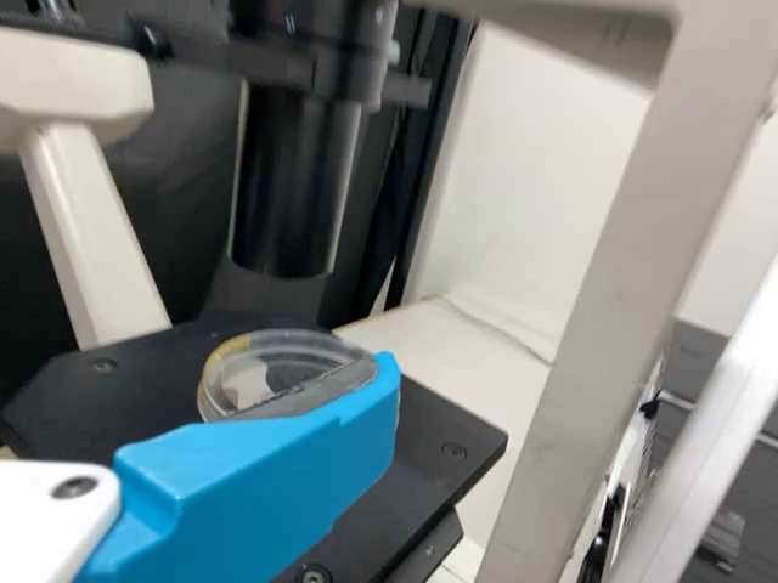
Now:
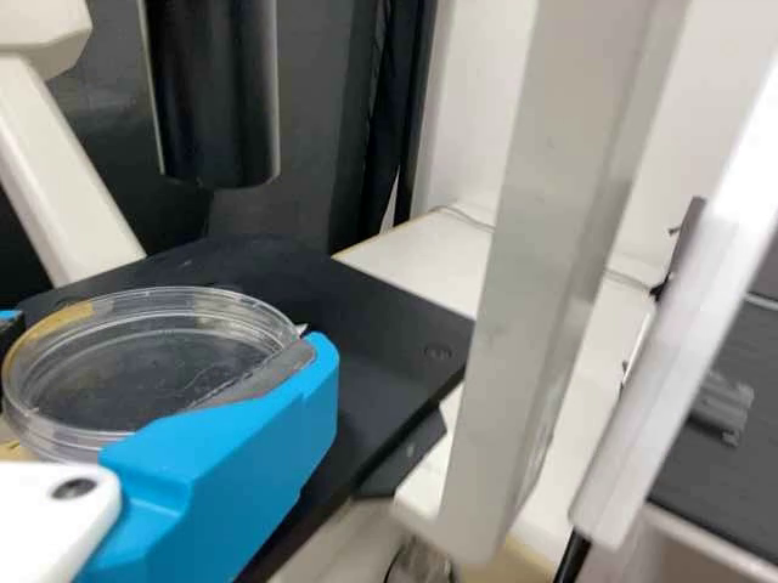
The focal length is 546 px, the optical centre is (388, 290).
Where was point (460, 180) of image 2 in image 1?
[454, 273]
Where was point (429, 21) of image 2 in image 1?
[440, 127]
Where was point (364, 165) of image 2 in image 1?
[362, 248]
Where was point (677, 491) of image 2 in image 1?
out of view
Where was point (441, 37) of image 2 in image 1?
[450, 142]
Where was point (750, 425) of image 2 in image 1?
[742, 554]
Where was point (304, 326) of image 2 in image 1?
hidden
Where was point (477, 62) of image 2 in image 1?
[480, 169]
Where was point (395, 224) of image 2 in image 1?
[387, 307]
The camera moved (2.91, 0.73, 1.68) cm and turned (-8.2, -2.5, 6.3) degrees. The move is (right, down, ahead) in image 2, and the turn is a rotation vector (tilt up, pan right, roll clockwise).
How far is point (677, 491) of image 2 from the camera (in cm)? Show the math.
Same point in image 1: out of view, so can't triangulate
Depth ≈ 23.9 cm
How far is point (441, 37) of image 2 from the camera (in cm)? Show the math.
Same point in image 1: (450, 142)
Lens distortion: small
Without the rotation = (450, 142) rotated by (8.2, 2.5, -6.3) degrees = (456, 45)
Parallax in x = 456 - 441 = 15 px
Pixels from centre = 456 - 388 = 68 px
Depth = (focal length * move right - pixels from centre * move ahead) / parallax = (546 * 2.91 - 68 * 1.68) / 15 = (1588.86 - 114.24) / 15 = 1474.62 / 15 = 98.3 cm
